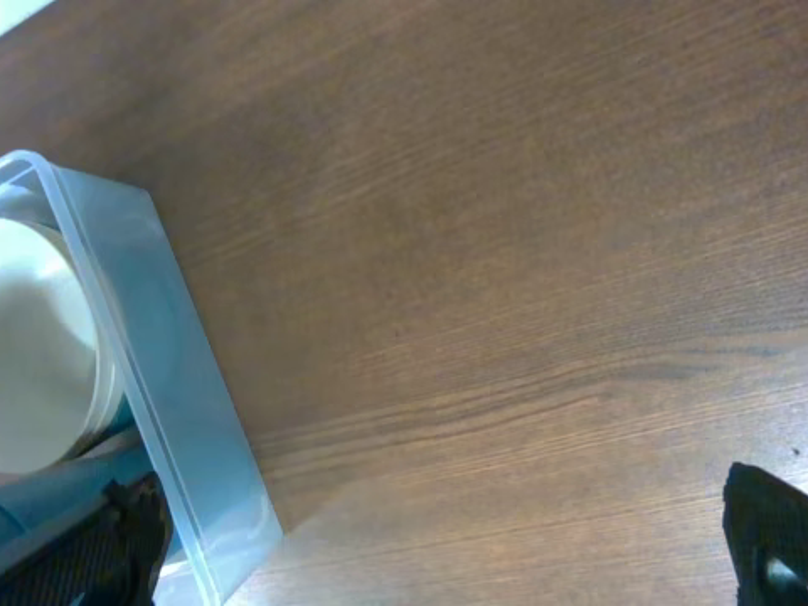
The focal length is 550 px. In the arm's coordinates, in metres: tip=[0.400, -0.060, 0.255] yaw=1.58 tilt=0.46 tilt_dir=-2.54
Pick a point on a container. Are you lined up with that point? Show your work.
Container: at (26, 191)
Going straight down, the gripper lands at: (543, 337)
Offset right in the picture ≈ -0.322 m
Offset up in the picture ≈ 0.091 m
Picture right, in the arm's axes = (cos(yaw), sin(yaw)) = (cos(1.58), sin(1.58)) = (-0.009, 1.000)
Picture up, in the arm's axes = (-sin(yaw), cos(yaw)) = (-1.000, -0.009)
Move = offset right · picture right + offset up · picture up = -0.322 · (-0.009, 1.000) + 0.091 · (-1.000, -0.009) = (-0.088, -0.323) m
Goal = tip + move = (0.400, -0.060) + (-0.088, -0.323) = (0.312, -0.383) m
Length of the move = √((-0.088)² + (-0.323)²) = 0.335 m
Lined up (within 0.02 m)? 0.335 ≥ 0.02, so no
